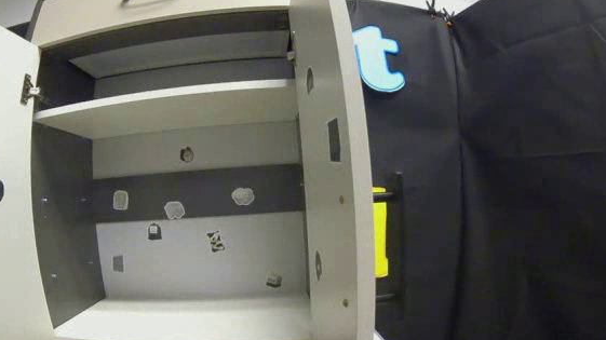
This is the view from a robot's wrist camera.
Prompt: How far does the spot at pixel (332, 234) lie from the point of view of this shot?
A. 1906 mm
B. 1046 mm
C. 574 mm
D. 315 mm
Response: D.

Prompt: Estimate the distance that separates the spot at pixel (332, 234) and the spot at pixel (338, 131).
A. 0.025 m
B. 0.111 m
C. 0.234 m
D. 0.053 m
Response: B.

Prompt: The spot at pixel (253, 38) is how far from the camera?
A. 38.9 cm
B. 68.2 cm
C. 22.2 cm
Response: B.

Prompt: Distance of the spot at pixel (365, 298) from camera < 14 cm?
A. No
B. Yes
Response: A.

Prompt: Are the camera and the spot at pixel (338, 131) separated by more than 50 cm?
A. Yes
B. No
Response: B.

